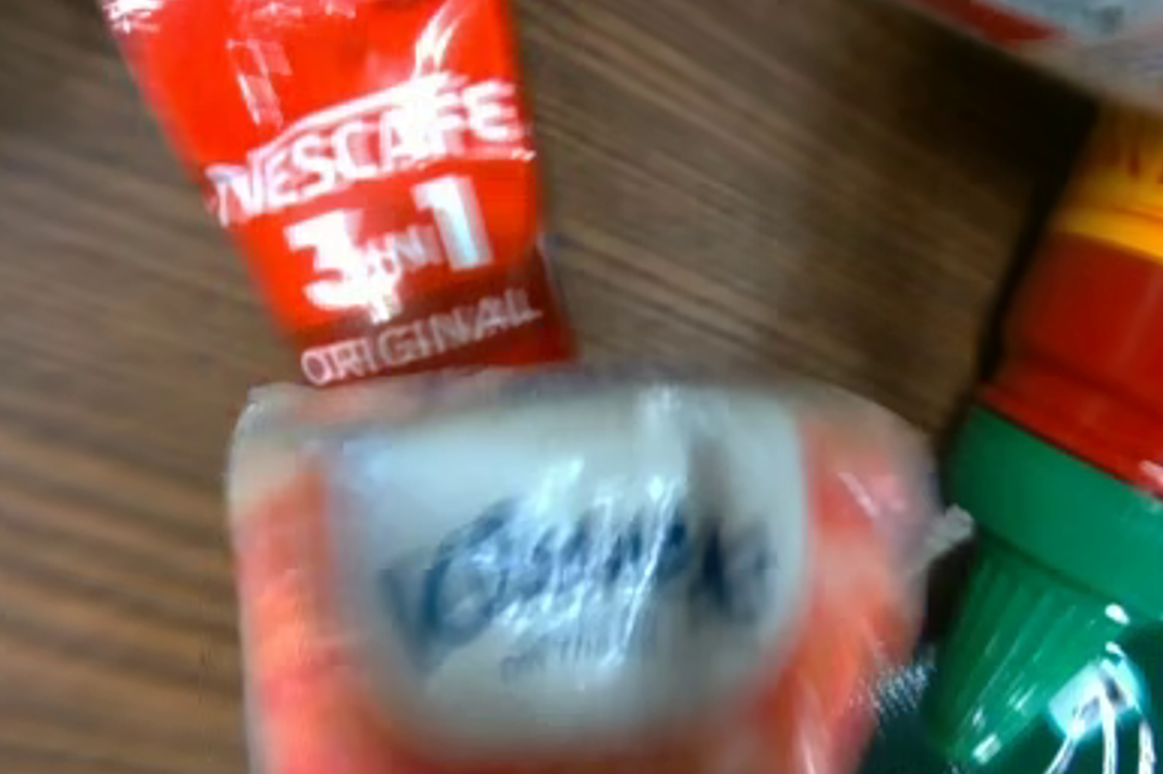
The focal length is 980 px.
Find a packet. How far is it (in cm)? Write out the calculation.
Location: (332, 97)
Edges: (205, 198), (531, 140)
Size in the image = sqrt((531 - 205)**2 + (198 - 140)**2) = 331 px
Real size ~ 3.1 cm
Distance from the camera = focal length * real size / size in the image = 980 * 3.1 / 331 = 9.2 cm
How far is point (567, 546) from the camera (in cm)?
7.2
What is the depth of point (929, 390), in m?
0.13
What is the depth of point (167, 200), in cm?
9.6
